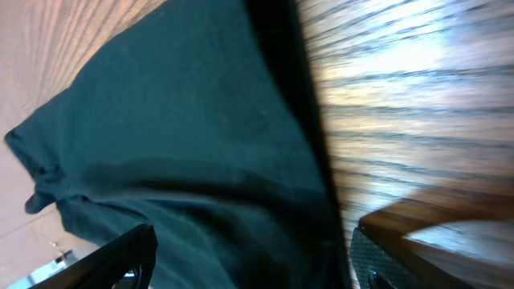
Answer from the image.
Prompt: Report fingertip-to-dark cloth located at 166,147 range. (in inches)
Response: Approximately 3.6 inches.

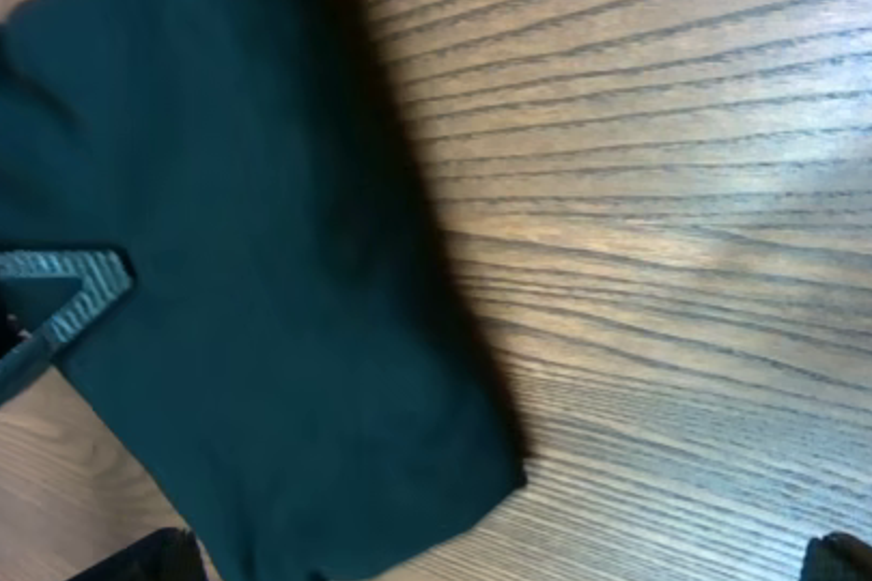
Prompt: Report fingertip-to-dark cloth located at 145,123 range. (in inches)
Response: Approximately 8.3 inches.

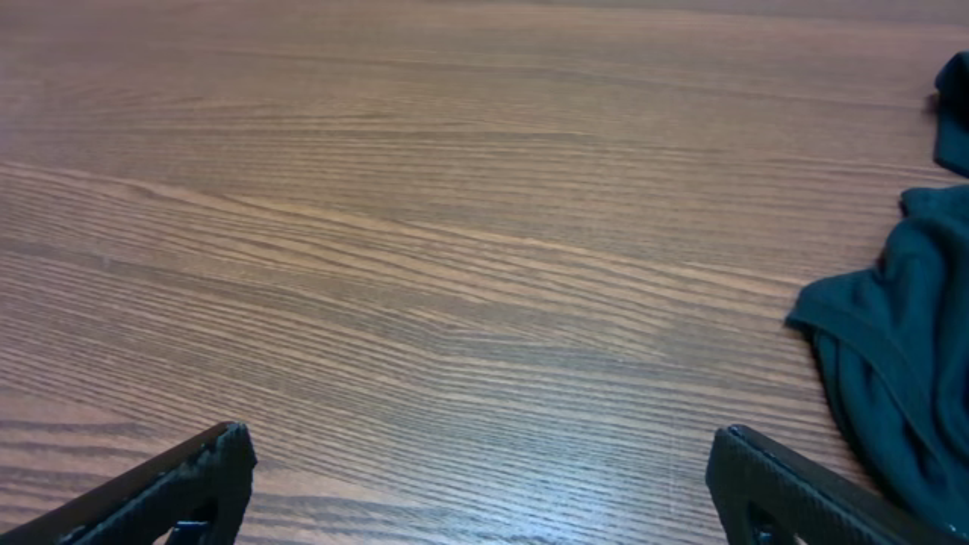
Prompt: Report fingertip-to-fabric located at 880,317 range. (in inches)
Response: Approximately 9.0 inches.

